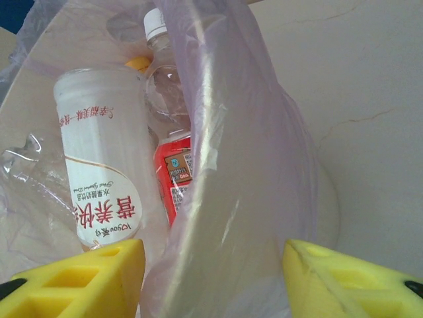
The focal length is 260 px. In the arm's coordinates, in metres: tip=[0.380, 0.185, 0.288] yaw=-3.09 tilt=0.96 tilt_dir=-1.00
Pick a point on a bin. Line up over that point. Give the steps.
Bin: pixel (225, 199)
Where the gripper would land: (214, 252)
Offset right in the picture: about 0.018 m
Offset up in the picture: about 0.014 m
Picture right, in the arm's axes = (cos(yaw), sin(yaw)) = (cos(-3.09), sin(-3.09)) = (-0.999, -0.052)
Picture up, in the arm's axes = (-sin(yaw), cos(yaw)) = (0.052, -0.999)
Move = offset right * picture right + offset up * picture up = 0.018 * (-0.999, -0.052) + 0.014 * (0.052, -0.999) = (-0.017, -0.015) m
Goal = tip + move = (0.380, 0.185) + (-0.017, -0.015) = (0.363, 0.170) m
Length of the move = sqrt((-0.017)^2 + (-0.015)^2) = 0.023 m
Lined up before moving (within 0.02 m)? 0.023 >= 0.02, so no
